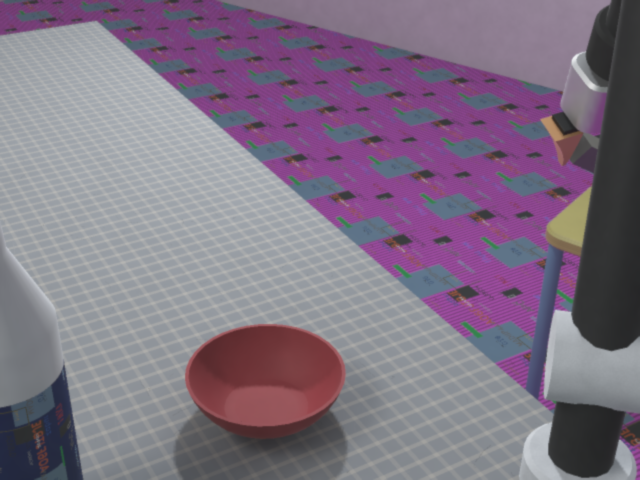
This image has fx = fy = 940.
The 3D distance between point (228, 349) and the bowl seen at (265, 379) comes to 4.2 cm.
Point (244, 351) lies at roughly 82.3 cm from the camera.
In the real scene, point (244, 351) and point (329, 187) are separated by 196.4 cm, point to point.
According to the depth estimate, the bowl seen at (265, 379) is 82.0 cm from the camera.
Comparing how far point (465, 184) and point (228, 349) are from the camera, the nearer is point (228, 349).
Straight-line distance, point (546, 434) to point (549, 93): 285.9 cm.
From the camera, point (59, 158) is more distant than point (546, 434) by 47.7 cm.
